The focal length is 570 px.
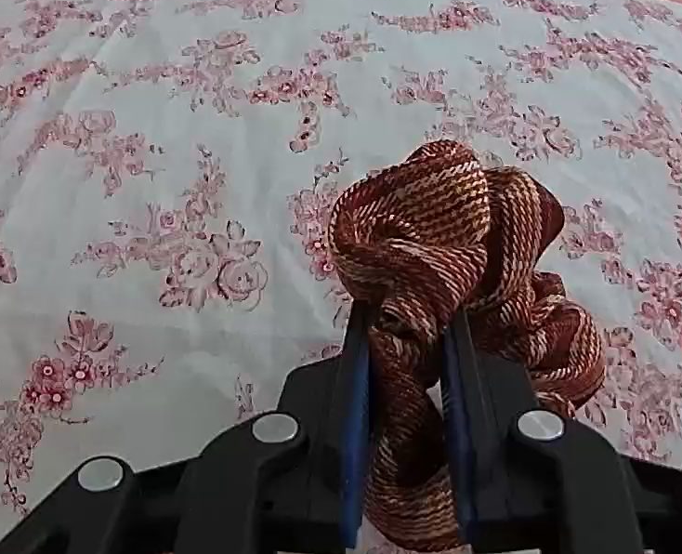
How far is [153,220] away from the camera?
20.8 cm

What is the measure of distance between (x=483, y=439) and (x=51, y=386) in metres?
0.148

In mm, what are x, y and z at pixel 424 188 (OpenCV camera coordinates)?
(18, -19, 123)

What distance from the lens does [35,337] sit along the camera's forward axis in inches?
7.04

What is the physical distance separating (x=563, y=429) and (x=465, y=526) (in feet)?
0.065

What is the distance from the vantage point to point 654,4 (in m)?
0.322

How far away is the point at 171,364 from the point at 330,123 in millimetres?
124

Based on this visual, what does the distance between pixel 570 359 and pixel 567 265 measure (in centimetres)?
8.8

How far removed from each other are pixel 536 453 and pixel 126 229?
6.90 inches

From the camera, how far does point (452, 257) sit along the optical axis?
0.116 meters

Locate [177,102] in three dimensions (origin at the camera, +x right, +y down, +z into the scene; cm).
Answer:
(-7.6, -7.6, 24.5)

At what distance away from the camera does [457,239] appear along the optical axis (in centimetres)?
12.0

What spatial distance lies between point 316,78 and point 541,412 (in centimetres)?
21.4

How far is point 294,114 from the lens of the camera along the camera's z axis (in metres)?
0.242

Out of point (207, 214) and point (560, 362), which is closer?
point (560, 362)

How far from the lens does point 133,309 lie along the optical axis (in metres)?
0.187

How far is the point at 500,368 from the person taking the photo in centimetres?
9.4

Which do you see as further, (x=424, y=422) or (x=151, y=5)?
(x=151, y=5)

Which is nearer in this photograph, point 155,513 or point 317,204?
point 155,513

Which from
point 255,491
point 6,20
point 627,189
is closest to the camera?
point 255,491

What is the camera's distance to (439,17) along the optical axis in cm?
29.1

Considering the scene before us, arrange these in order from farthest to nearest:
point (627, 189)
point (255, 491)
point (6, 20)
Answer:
point (6, 20) → point (627, 189) → point (255, 491)

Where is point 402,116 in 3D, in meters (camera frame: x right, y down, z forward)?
(0.027, -0.070, 0.243)
